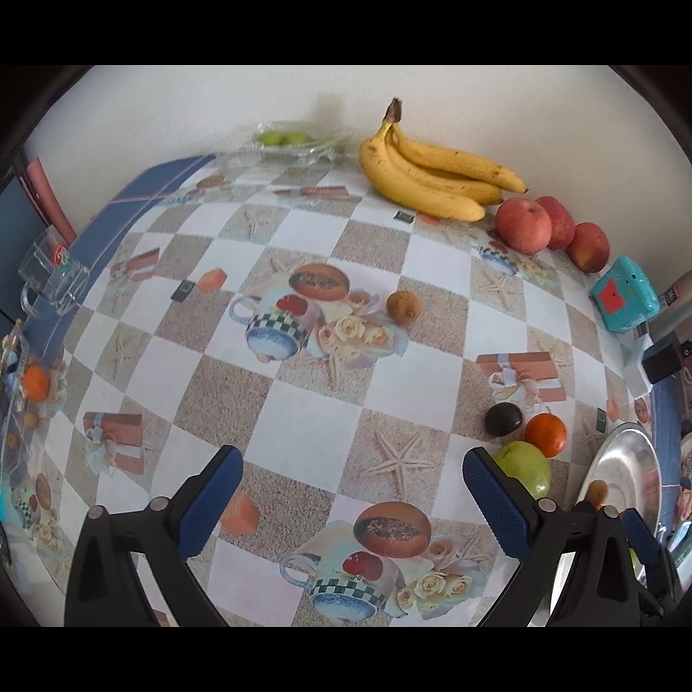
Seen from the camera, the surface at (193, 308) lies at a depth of 20.5 centimeters.
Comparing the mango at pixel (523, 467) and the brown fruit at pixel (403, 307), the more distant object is the brown fruit.
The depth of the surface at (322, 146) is 23.6 centimeters.
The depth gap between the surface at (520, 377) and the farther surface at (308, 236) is 4.3 centimeters.
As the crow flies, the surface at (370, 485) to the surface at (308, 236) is 22.8 centimeters.
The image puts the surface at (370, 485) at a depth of 16.2 centimeters.
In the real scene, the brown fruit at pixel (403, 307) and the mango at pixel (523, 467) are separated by 14.0 centimeters, point to point.
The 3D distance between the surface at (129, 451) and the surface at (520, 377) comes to 33.5 centimeters.
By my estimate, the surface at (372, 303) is 21.2 centimeters from the camera.
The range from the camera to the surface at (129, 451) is 15.4 centimeters.
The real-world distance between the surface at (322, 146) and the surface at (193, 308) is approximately 24.2 centimeters.
